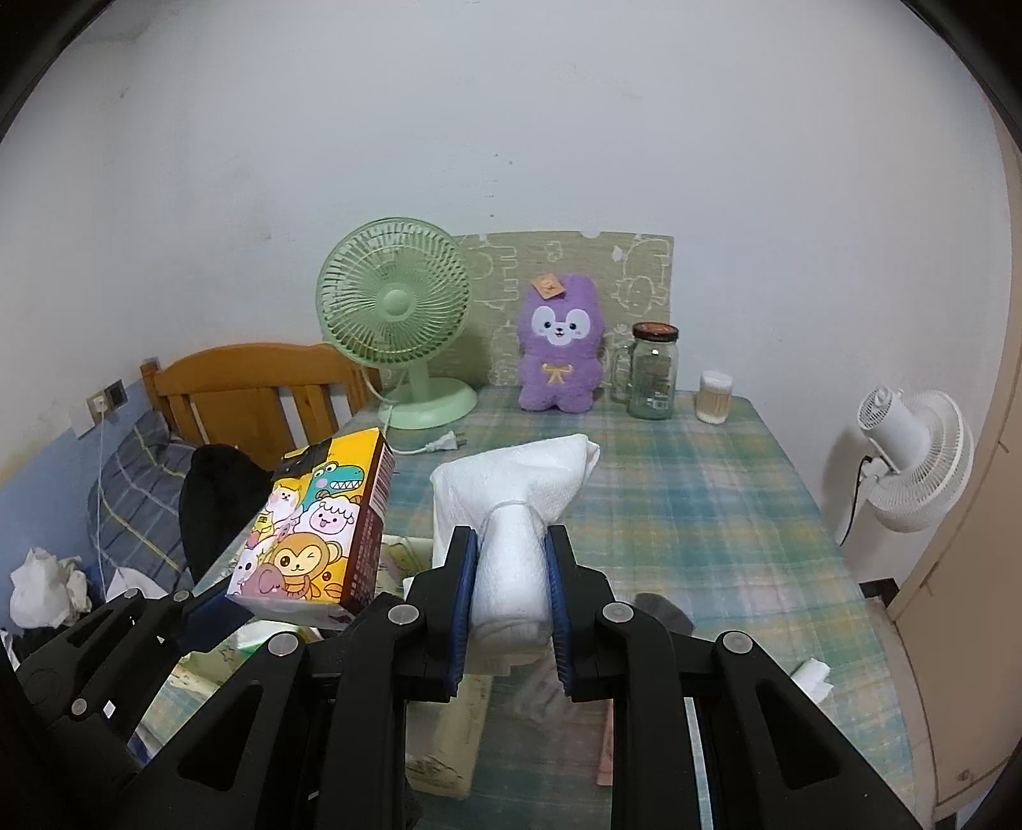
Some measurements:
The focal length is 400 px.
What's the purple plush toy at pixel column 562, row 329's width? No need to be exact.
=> about 0.13m
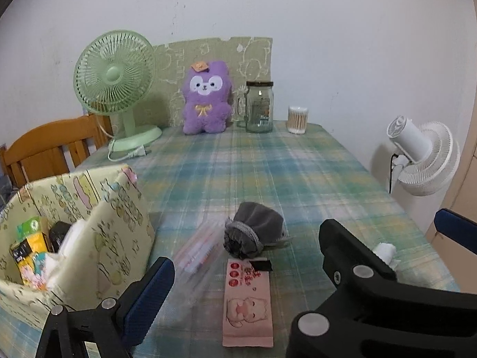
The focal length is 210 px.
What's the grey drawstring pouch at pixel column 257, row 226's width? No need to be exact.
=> about 0.06m
